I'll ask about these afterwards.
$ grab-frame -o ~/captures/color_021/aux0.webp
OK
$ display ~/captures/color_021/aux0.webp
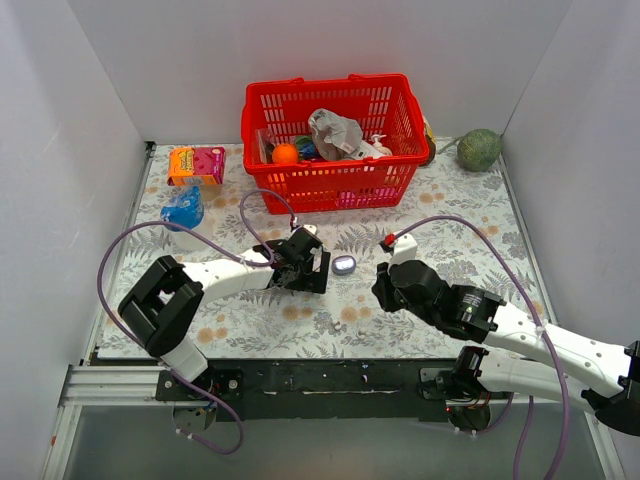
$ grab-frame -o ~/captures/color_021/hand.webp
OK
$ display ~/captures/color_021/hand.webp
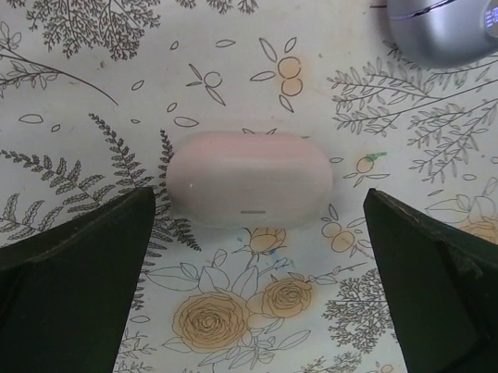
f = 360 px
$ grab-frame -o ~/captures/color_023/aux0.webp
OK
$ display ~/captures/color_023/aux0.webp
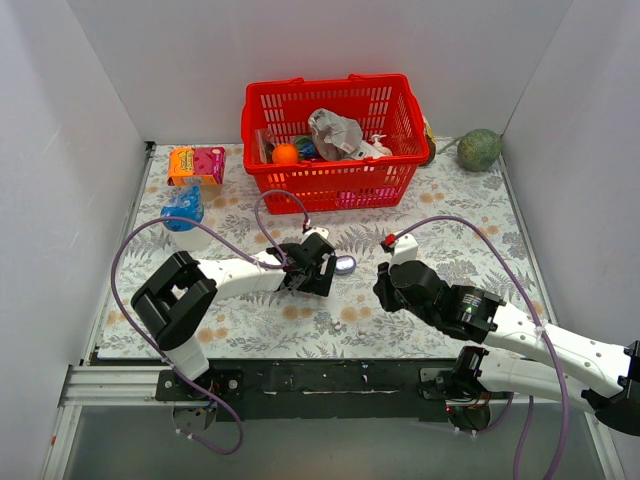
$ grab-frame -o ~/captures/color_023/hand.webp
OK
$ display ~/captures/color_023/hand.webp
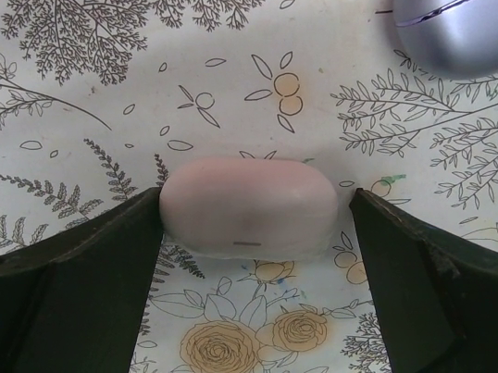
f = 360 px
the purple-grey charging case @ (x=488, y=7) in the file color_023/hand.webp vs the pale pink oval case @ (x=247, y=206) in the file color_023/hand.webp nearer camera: the purple-grey charging case
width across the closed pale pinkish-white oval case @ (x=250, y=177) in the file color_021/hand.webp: 38 mm
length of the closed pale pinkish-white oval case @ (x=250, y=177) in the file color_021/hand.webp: 67 mm
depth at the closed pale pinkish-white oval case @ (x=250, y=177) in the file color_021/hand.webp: 141 mm
